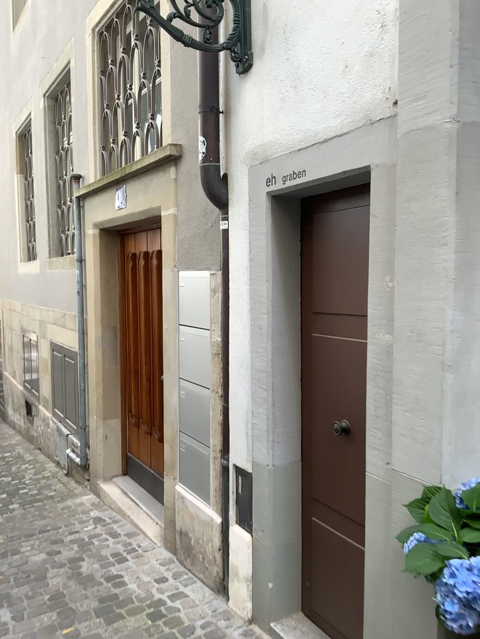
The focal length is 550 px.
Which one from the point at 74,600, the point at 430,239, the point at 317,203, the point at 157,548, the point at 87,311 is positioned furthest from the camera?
the point at 87,311

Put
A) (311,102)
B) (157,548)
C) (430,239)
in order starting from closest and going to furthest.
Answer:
(430,239), (311,102), (157,548)

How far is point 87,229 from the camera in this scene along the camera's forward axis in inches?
181

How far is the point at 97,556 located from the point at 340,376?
2.19 m

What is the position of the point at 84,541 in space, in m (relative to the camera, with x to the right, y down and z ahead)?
(-1.05, 1.51, 3.75)

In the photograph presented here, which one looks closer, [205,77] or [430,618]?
[430,618]

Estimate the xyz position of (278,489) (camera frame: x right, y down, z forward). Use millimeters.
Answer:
(173, 766, 2485)

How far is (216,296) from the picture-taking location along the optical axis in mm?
2797

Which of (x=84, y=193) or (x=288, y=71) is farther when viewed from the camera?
(x=84, y=193)

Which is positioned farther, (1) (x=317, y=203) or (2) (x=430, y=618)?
(1) (x=317, y=203)

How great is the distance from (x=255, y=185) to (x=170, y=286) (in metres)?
1.07

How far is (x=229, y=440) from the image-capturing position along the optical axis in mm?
2763

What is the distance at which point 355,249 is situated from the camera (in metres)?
2.13

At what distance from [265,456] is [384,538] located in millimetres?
746

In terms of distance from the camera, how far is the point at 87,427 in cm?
484

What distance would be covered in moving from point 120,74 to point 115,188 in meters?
0.89

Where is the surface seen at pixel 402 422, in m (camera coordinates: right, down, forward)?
(0.50, 0.32, 1.71)

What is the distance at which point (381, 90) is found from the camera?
1750mm

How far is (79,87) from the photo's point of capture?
4.89 meters

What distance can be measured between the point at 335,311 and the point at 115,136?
2.72 meters

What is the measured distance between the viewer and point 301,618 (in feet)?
8.25

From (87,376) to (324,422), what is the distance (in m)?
2.91

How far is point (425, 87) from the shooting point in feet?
5.22
